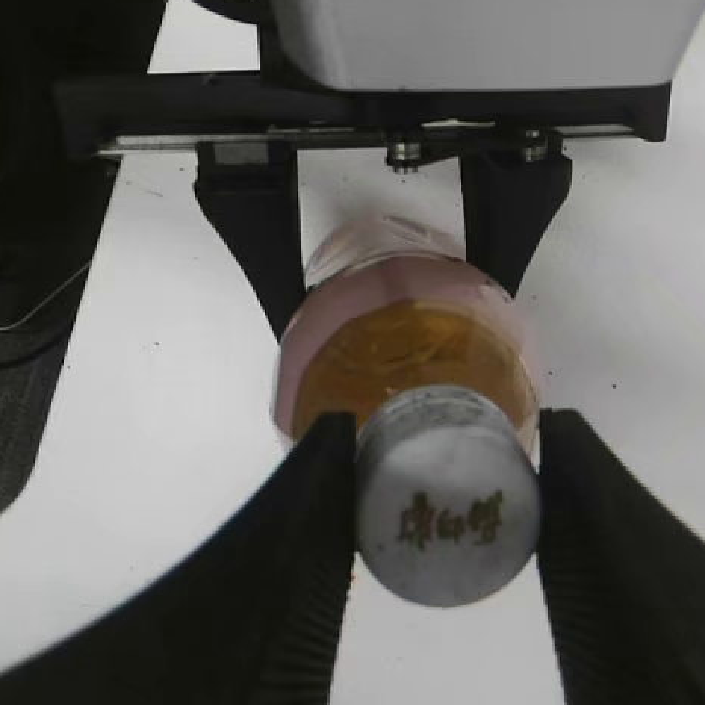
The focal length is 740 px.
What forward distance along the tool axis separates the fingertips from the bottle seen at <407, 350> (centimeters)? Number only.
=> 2.7
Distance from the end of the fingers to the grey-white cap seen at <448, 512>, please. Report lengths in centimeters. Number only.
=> 1.5
